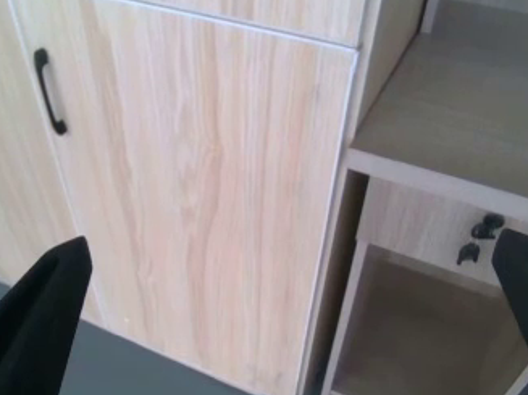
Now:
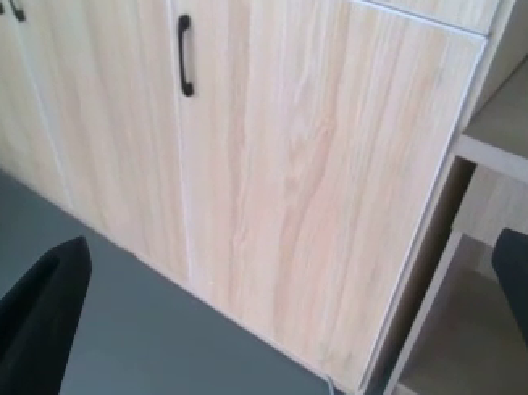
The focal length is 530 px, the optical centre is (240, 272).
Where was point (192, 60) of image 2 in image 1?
[58, 96]
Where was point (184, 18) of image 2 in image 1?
[41, 53]
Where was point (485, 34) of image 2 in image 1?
[355, 47]
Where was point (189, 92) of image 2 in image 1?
[62, 130]
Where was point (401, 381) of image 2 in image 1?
[334, 388]
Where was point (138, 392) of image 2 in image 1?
out of view
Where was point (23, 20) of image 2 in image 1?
out of view
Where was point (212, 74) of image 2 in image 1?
[82, 109]
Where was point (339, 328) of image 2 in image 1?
[264, 348]
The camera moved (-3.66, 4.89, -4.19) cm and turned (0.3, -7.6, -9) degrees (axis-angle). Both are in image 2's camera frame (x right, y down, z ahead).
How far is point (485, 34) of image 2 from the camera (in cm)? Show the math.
In image 1: (355, 47)
Lens distortion: small
Without the rotation = (355, 47) rotated by (-0.3, 7.6, 9) degrees = (466, 68)
Shift in y = 68 − 34 = 34 px
Pixels from centre = 68 − 272 = -204 px
Depth = (focal length × move down − pixels from centre × move ahead) / shift = (530 × 4.89 − (-204) × (-4.19)) / 34 = (2591.7 − 854.76) / 34 = 1736.94 / 34 = 51.1 cm
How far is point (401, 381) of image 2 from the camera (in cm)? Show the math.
In image 1: (334, 388)
Lens distortion: small
Without the rotation = (334, 388) rotated by (-0.3, 7.6, 9) degrees = (388, 414)
Shift in y = 414 − 381 = 33 px
Pixels from centre = 414 − 272 = 142 px
Depth = (focal length × move down − pixels from centre × move ahead) / shift = (530 × 4.89 − 142 × (-4.19)) / 33 = (2591.7 − (-594.98)) / 33 = 3186.68 / 33 = 96.6 cm
